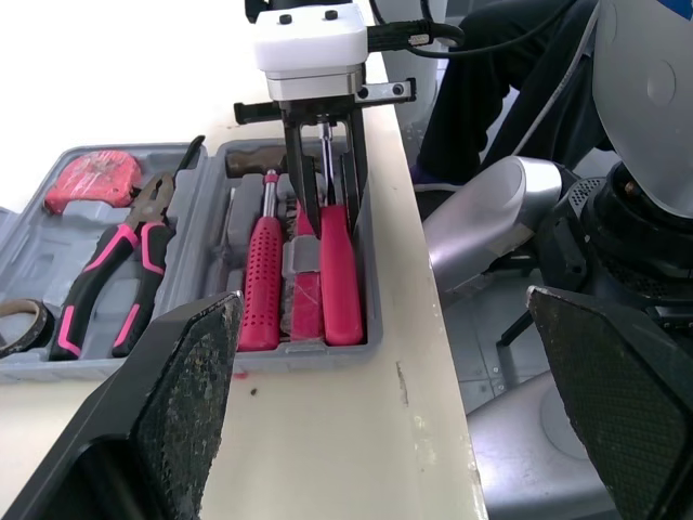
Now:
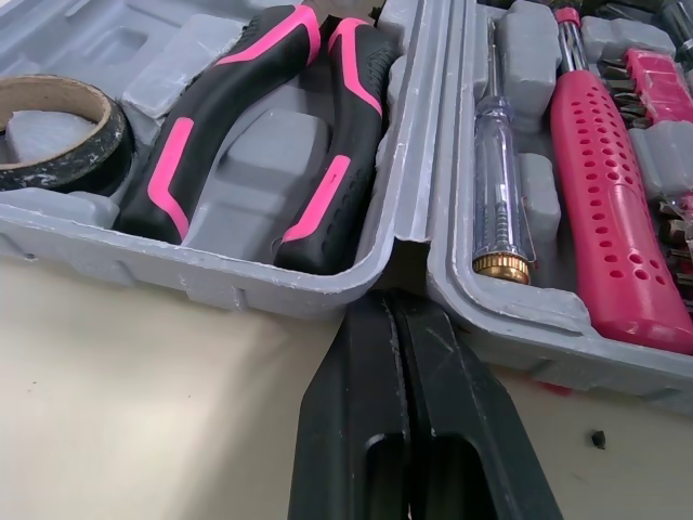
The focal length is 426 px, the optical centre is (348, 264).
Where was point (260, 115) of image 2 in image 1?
[110, 286]
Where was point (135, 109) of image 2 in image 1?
[50, 305]
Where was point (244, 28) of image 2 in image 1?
[97, 243]
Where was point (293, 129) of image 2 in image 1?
[126, 289]
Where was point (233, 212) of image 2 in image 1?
[101, 336]
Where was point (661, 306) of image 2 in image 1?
[255, 333]
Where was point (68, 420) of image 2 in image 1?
[46, 437]
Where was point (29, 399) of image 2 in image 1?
[29, 433]
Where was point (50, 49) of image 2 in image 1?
[7, 279]
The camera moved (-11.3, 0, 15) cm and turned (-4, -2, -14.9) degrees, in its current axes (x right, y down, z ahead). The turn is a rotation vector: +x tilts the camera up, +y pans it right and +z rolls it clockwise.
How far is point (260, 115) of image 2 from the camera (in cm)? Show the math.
Same point in image 1: (110, 286)
Lens distortion: small
Without the rotation = (110, 286) rotated by (4, 2, 14.9) degrees = (134, 197)
Parallax in x = 134 − 260 = -126 px
Pixels from centre = 134 − 348 = -214 px
Depth = (focal length × move right − pixels from centre × move ahead) ÷ parallax = (426 × (-11.3) − (-214) × 15) ÷ (-126) = (-4813.8 − (-3210)) ÷ (-126) = -1603.8 ÷ (-126) = 12.7 cm
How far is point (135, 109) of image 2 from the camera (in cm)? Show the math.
Same point in image 1: (50, 305)
Lens distortion: small
Without the rotation = (50, 305) rotated by (4, 2, 14.9) degrees = (74, 201)
Parallax in y = 201 − 109 = 92 px
Pixels from centre = 201 − 264 = -63 px
Depth = (focal length × move down − pixels from centre × move ahead) ÷ parallax = (426 × 0 − (-63) × 15) ÷ 92 = (0 − (-945)) ÷ 92 = 945 ÷ 92 = 10.3 cm
